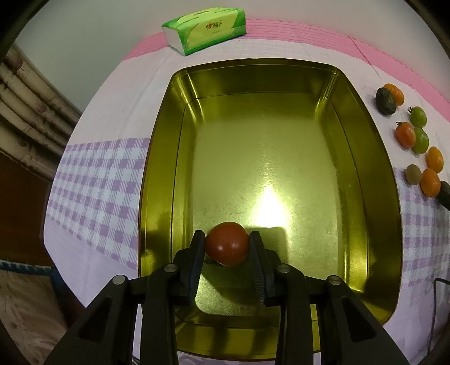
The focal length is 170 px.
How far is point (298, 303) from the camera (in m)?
0.05
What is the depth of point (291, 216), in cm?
13.0
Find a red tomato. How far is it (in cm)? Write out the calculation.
Location: (227, 243)
Edges: (227, 221), (227, 266)
Size in pixels = 266 − 221 = 45 px
Actual size ≈ 3.0 cm
Depth = focal length × actual size ÷ size in pixels = 170 × 3.0 ÷ 45 = 11.3 cm
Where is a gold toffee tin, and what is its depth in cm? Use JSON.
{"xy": [157, 168], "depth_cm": 11.9}
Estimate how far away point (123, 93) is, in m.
0.22
